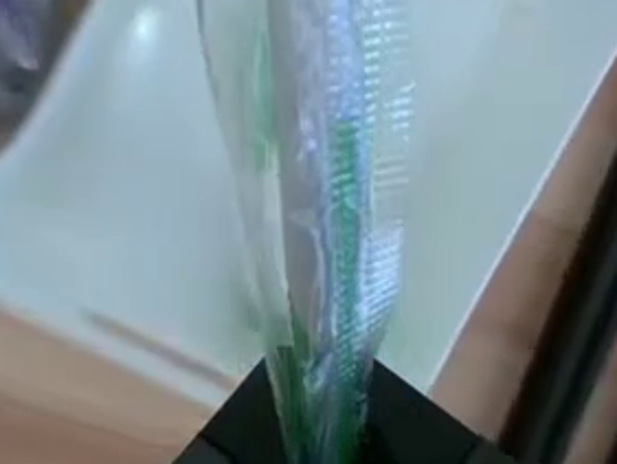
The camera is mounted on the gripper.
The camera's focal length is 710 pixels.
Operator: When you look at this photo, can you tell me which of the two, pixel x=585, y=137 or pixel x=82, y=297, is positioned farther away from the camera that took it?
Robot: pixel x=585, y=137
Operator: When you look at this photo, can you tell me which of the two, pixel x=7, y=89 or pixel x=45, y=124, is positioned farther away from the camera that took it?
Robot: pixel x=45, y=124
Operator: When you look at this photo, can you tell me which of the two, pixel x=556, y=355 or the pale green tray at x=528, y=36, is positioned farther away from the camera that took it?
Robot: pixel x=556, y=355
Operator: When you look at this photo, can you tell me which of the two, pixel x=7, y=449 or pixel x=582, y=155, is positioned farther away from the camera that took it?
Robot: pixel x=582, y=155
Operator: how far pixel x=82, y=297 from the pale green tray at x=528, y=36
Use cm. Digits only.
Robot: 18.0
